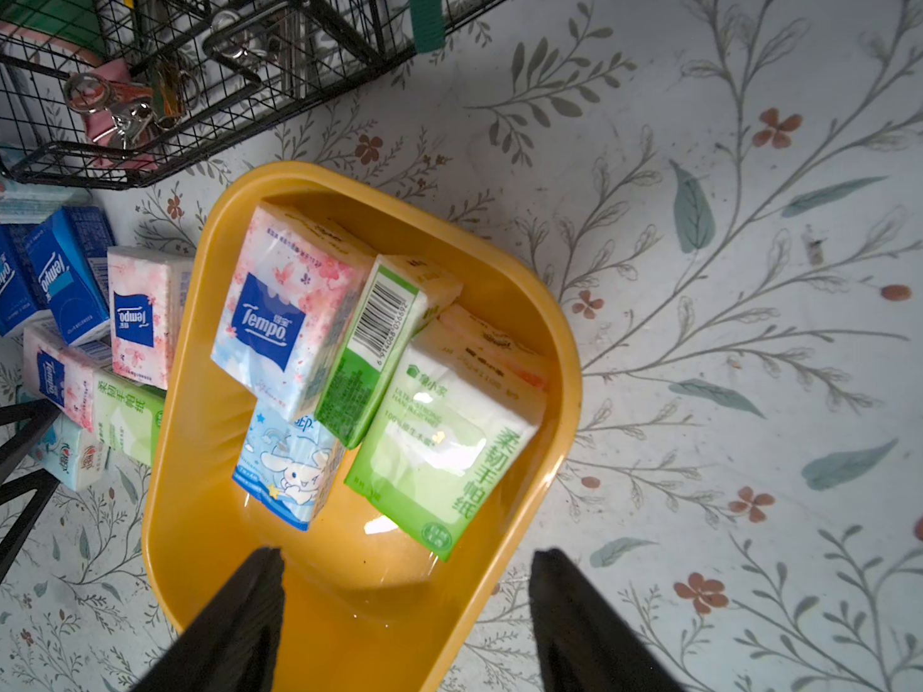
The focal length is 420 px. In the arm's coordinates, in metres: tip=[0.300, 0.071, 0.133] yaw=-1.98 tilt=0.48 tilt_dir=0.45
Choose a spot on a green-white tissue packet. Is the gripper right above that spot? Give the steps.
Green-white tissue packet: at (457, 422)
Spot straight below the gripper: (478, 451)
Offset right in the image: about -0.008 m
Offset up in the image: about 0.010 m
Image right, in the arm's axes = (cos(yaw), sin(yaw)) = (cos(-1.98), sin(-1.98)) = (-0.398, -0.917)
Image up, in the arm's axes = (-sin(yaw), cos(yaw)) = (0.917, -0.398)
Move = offset right * image right + offset up * image up = -0.008 * (-0.398, -0.917) + 0.010 * (0.917, -0.398) = (0.012, 0.003) m
Target = tip + move = (0.300, 0.071) + (0.012, 0.003) = (0.312, 0.074) m
Distance to move = sqrt(0.012^2 + 0.003^2) = 0.012 m
Lined up (within 0.02 m)? 0.012 < 0.02, so yes
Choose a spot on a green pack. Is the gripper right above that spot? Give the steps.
Green pack: at (411, 288)
Spot straight below the gripper: (478, 451)
Offset right in the image: about -0.030 m
Offset up in the image: about 0.054 m
Image right, in the arm's axes = (cos(yaw), sin(yaw)) = (cos(-1.98), sin(-1.98)) = (-0.398, -0.917)
Image up, in the arm's axes = (-sin(yaw), cos(yaw)) = (0.917, -0.398)
Move = offset right * image right + offset up * image up = -0.030 * (-0.398, -0.917) + 0.054 * (0.917, -0.398) = (0.061, 0.006) m
Target = tip + move = (0.300, 0.071) + (0.061, 0.006) = (0.361, 0.077) m
Distance to move = sqrt(0.061^2 + 0.006^2) = 0.061 m
Lined up (within 0.02 m)? 0.061 >= 0.02, so no
